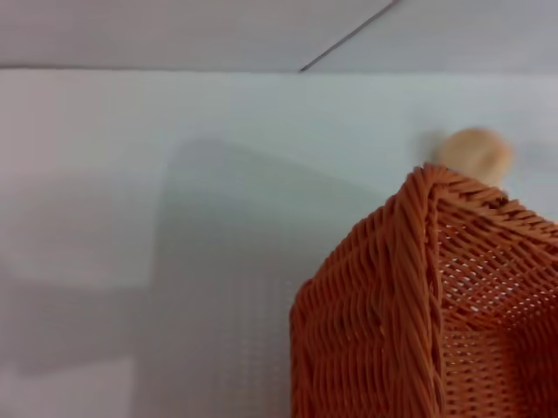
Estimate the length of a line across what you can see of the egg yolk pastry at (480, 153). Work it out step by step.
Physical size ≈ 5.2 cm
Endpoints: (448, 139), (509, 166)
Size in pixels = √((509 - 448)² + (166 - 139)²) = 67 px
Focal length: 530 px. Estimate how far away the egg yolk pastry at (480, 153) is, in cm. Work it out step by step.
Depth = focal length · physical size / size in pixels = 530 · 5.2 / 67 = 41.1 cm
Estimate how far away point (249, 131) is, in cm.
35.2
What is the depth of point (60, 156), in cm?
27.8
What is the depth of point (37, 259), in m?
0.26
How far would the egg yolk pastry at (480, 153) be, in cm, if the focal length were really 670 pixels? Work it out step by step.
Depth = focal length · physical size / size in pixels = 670 · 5.2 / 67 = 52.0 cm
